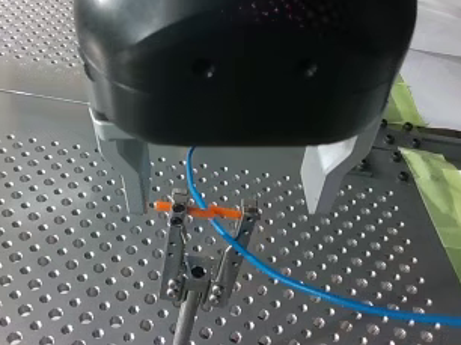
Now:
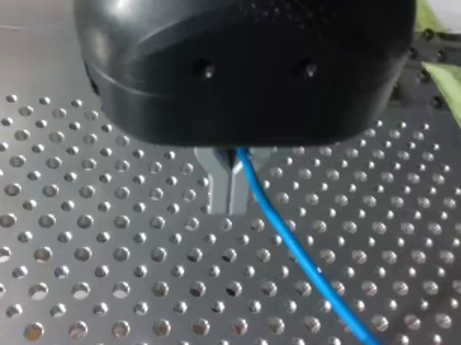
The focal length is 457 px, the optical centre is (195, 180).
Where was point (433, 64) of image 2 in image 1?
[407, 148]
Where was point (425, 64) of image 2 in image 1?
[400, 148]
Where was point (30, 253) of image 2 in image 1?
[71, 244]
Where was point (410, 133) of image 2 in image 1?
[375, 197]
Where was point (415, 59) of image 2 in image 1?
[392, 144]
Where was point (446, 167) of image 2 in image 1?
[402, 224]
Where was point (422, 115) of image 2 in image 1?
[388, 184]
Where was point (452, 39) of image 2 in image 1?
[429, 132]
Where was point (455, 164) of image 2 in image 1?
[410, 222]
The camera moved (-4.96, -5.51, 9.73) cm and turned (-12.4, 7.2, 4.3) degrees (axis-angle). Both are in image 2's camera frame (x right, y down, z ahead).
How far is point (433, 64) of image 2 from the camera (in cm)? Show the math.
Match in image 1: (407, 148)
Lens distortion: small
Corrected for the turn = (407, 148) rotated by (12.4, -7.2, -4.3) degrees = (341, 36)
Shift in x = 341 - 433 = -92 px
Pixels from centre = 341 - 195 = 146 px
Depth = (focal length * move right - pixels from centre * move ahead) / shift = (457 * (-4.96) - 146 * 9.73) / (-92) = (-2266.72 - 1420.58) / (-92) = -3687.3 / (-92) = 40.1 cm
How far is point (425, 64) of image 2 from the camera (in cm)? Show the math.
Match in image 1: (400, 148)
Lens distortion: small
Corrected for the turn = (400, 148) rotated by (12.4, -7.2, -4.3) degrees = (335, 36)
Shift in x = 335 - 425 = -90 px
Pixels from centre = 335 - 195 = 140 px
Depth = (focal length * move right - pixels from centre * move ahead) / shift = (457 * (-4.96) - 140 * 9.73) / (-90) = (-2266.72 - 1362.2) / (-90) = -3628.92 / (-90) = 40.3 cm
